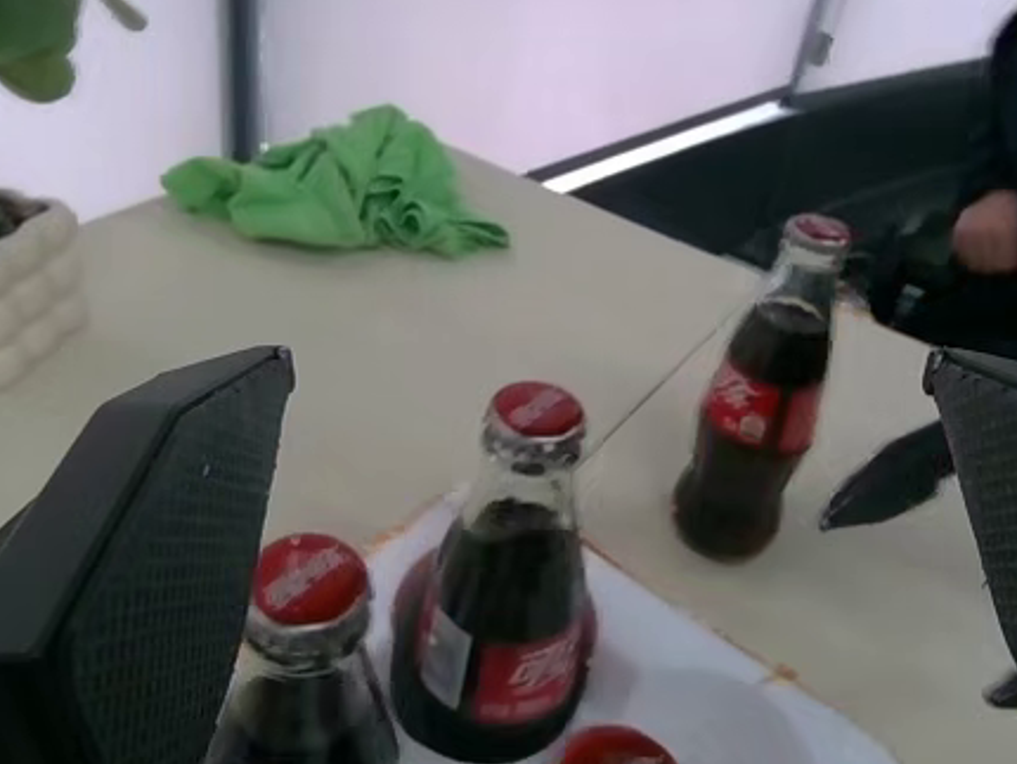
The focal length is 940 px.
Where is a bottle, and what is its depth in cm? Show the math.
Position in the image: (755, 422)
Edge pixels: (720, 371), (817, 403)
Size in pixels = sqrt((817 - 720)**2 + (403 - 371)**2) = 102 px
True size ~ 4.6 cm
Depth = focal length * true size / size in pixels = 940 * 4.6 / 102 = 42.4 cm
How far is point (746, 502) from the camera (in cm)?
45.5
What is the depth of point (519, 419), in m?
0.265
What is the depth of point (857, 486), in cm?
33.7
